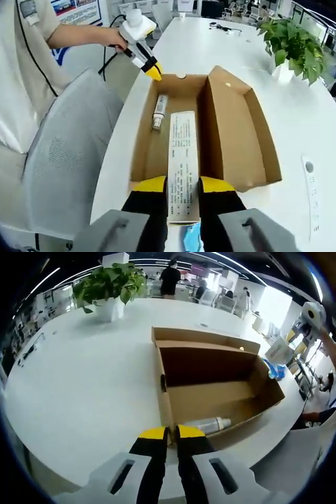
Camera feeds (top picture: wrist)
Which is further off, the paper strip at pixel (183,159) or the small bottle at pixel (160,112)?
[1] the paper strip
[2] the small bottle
2

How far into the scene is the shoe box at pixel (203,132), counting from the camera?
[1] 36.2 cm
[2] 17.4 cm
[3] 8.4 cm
1

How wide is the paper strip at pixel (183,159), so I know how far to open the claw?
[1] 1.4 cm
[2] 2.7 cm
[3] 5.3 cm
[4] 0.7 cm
2

